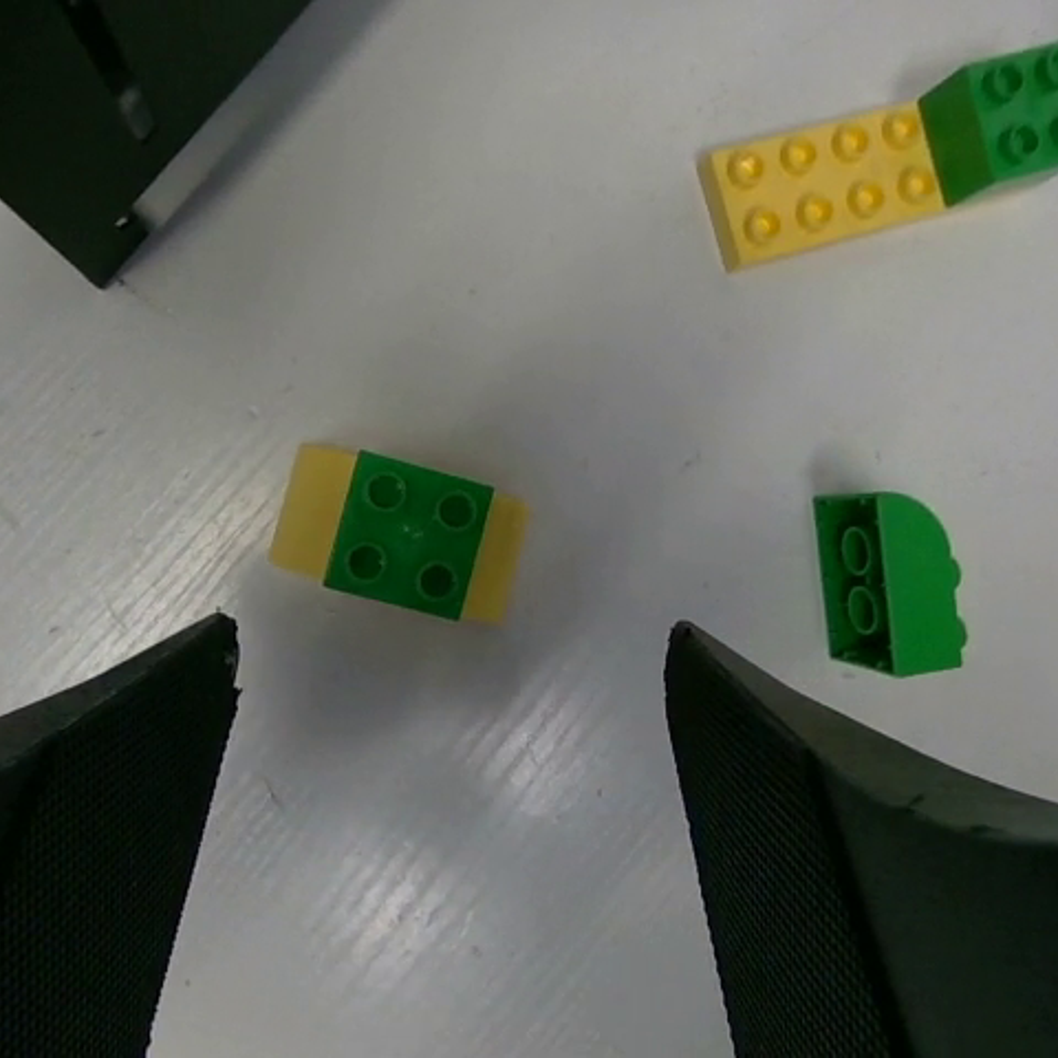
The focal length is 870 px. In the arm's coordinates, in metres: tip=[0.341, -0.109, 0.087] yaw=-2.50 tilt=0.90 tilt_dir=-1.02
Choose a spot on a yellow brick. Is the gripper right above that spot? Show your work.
Yellow brick: at (829, 181)
Spot straight below the gripper: (433, 616)
Offset right in the picture ≈ 0.109 m
Offset up in the picture ≈ 0.118 m
Picture right, in the arm's axes = (cos(yaw), sin(yaw)) = (cos(-2.50), sin(-2.50)) = (-0.801, -0.598)
Picture up, in the arm's axes = (-sin(yaw), cos(yaw)) = (0.598, -0.801)
Move = offset right * picture right + offset up * picture up = 0.109 * (-0.801, -0.598) + 0.118 * (0.598, -0.801) = (-0.017, -0.160) m
Goal = tip + move = (0.341, -0.109) + (-0.017, -0.160) = (0.324, -0.269) m
Distance to move = sqrt((-0.017)^2 + (-0.160)^2) = 0.161 m
Lined up (within 0.02 m)? 0.161 >= 0.02, so no
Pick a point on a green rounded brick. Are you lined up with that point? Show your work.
Green rounded brick: at (889, 585)
Spot straight below the gripper: (433, 616)
Offset right in the picture ≈ 0.116 m
Offset up in the picture ≈ 0.008 m
Picture right, in the arm's axes = (cos(yaw), sin(yaw)) = (cos(-2.50), sin(-2.50)) = (-0.801, -0.598)
Picture up, in the arm's axes = (-sin(yaw), cos(yaw)) = (0.598, -0.801)
Move = offset right * picture right + offset up * picture up = 0.116 * (-0.801, -0.598) + 0.008 * (0.598, -0.801) = (-0.088, -0.076) m
Goal = tip + move = (0.341, -0.109) + (-0.088, -0.076) = (0.253, -0.185) m
Distance to move = sqrt((-0.088)^2 + (-0.076)^2) = 0.116 m
Lined up (within 0.02 m)? 0.116 >= 0.02, so no
